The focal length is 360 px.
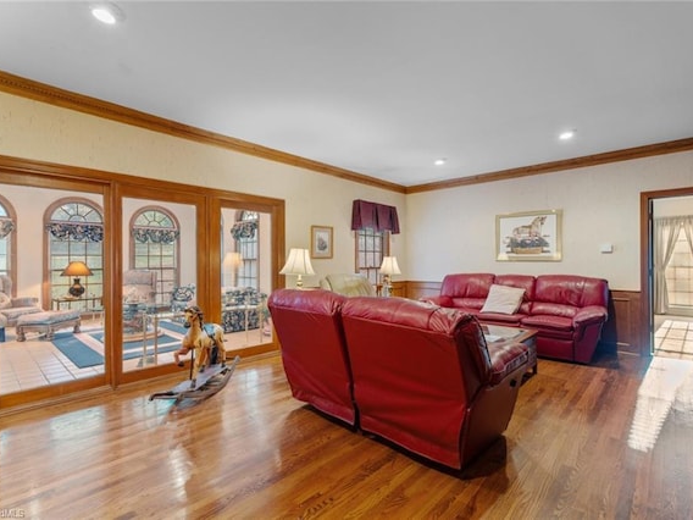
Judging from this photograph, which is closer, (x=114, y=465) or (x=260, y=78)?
(x=114, y=465)

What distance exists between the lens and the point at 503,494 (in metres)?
1.84

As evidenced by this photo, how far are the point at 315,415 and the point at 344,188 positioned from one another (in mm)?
3716

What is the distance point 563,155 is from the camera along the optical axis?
479cm

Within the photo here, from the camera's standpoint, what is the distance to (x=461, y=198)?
614cm

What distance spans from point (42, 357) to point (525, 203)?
20.0 feet

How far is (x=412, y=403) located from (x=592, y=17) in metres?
2.52

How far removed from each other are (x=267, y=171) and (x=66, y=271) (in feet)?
7.74

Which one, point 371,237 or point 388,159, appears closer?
point 388,159

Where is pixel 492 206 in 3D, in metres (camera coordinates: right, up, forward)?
(2.41, 0.87, 5.77)

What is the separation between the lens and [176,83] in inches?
117

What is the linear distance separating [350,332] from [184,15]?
7.02 feet

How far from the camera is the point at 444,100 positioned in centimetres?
318

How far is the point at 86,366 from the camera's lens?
11.2ft

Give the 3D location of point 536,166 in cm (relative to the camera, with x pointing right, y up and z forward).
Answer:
(286, 141, 525)

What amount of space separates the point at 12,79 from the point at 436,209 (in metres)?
5.58

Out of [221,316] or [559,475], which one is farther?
[221,316]

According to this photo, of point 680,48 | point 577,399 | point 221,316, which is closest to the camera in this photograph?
point 680,48

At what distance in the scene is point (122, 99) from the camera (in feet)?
10.7

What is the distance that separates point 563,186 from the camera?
200 inches

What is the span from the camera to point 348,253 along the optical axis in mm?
5797

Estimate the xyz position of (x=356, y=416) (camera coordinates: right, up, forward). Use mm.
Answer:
(79, -1122, 2554)

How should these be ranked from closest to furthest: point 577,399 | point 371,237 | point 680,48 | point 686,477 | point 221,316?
1. point 686,477
2. point 680,48
3. point 577,399
4. point 221,316
5. point 371,237
